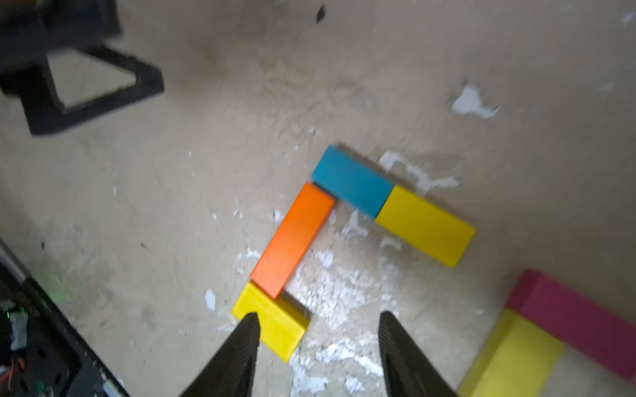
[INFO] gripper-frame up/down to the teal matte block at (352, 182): 0.8 inches up
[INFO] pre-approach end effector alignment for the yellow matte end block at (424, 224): 3.0 inches right, 0.0 inches up
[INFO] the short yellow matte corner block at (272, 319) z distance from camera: 7.1 inches
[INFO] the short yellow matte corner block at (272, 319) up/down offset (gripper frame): 2.9 inches down
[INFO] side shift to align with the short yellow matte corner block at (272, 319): 1.4 inches left
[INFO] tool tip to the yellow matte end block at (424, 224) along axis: 2.9 inches
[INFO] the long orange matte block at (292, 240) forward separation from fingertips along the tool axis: 3.4 inches
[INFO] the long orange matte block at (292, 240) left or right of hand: left
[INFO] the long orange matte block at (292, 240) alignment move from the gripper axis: 0.8 inches left, 0.9 inches down
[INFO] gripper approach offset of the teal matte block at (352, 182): 3.9 inches
